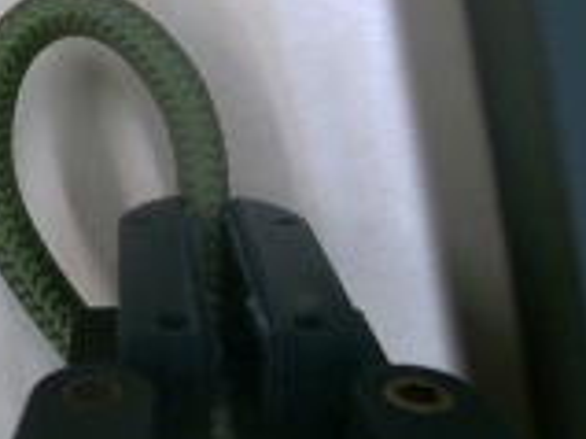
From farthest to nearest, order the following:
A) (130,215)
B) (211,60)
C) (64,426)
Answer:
(211,60)
(130,215)
(64,426)

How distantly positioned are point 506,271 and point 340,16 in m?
0.042

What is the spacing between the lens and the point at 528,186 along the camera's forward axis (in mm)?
118

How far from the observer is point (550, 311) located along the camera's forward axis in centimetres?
11.9

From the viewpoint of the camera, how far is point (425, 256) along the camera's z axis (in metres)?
0.119

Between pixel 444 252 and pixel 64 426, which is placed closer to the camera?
pixel 64 426

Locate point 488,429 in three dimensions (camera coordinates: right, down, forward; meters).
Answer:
(0.015, 0.017, 0.068)

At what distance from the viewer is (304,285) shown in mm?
82

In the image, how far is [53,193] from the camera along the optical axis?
0.384 ft

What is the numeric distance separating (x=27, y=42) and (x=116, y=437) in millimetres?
45

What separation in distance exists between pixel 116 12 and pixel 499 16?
5.6cm

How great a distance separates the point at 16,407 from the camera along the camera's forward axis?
0.115 meters

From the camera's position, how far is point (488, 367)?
0.391 feet

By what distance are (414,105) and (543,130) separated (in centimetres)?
1.7

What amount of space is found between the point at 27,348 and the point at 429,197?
6.2 centimetres

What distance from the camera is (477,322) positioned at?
119 mm

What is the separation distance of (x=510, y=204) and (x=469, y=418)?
54 mm

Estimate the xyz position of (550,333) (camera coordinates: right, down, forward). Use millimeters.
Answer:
(35, 16, 119)

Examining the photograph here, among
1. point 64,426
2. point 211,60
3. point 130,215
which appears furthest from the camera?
point 211,60

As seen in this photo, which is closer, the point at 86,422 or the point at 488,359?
the point at 86,422

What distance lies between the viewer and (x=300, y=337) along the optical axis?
0.075 m

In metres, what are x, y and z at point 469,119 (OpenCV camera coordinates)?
(0.024, -0.014, 0.119)

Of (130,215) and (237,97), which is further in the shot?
(237,97)
